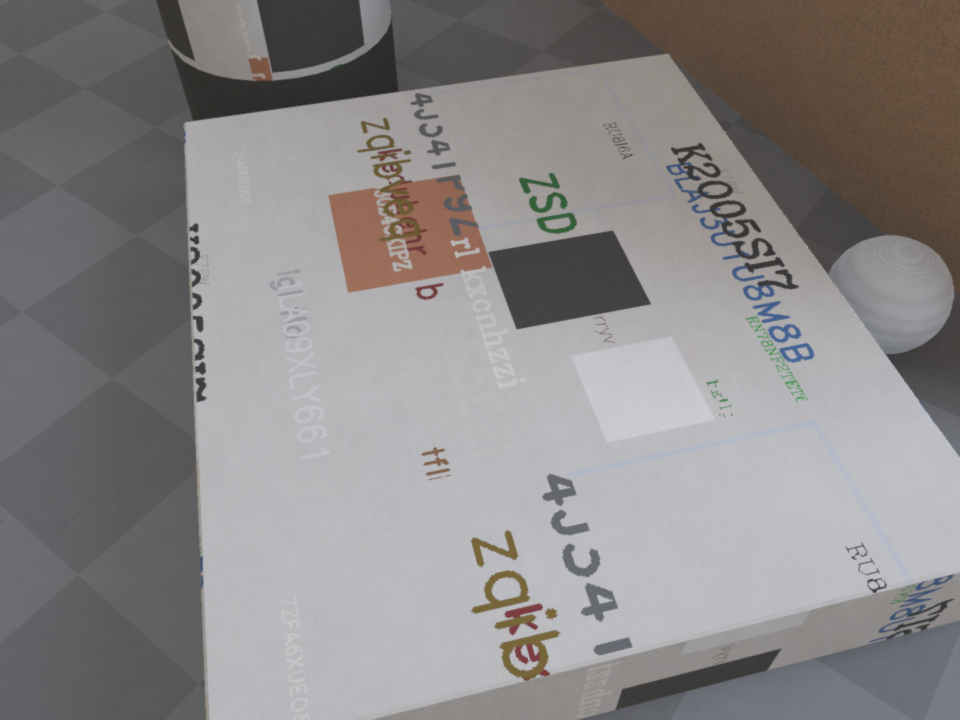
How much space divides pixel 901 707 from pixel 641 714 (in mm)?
63

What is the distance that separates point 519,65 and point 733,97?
0.10 metres

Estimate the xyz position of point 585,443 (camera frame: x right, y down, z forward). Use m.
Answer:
(0.026, 0.021, 0.214)

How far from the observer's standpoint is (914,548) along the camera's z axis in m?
0.20

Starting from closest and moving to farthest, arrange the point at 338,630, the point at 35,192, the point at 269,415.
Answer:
1. the point at 338,630
2. the point at 269,415
3. the point at 35,192

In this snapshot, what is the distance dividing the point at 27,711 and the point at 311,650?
3.29 inches

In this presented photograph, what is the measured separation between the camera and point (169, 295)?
0.30 meters

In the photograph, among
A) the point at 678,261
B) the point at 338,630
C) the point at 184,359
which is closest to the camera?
the point at 338,630

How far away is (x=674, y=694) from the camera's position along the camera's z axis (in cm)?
21.0

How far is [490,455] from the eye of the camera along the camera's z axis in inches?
8.34

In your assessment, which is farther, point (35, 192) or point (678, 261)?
point (35, 192)

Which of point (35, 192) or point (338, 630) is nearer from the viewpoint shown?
point (338, 630)

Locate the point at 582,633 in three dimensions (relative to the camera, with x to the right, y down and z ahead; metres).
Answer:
(0.022, 0.058, 0.183)

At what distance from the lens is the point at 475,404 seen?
0.22 metres

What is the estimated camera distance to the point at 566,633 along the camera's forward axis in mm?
183

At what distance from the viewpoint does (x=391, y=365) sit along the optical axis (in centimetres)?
23.1

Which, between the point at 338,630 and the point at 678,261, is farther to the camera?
the point at 678,261

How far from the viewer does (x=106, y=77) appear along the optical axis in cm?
38.9

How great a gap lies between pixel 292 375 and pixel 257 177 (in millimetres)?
87

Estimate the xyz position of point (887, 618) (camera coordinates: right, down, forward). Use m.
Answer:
(0.097, 0.061, 0.205)

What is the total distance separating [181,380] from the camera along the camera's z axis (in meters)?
0.28

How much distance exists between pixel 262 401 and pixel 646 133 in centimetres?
16.2
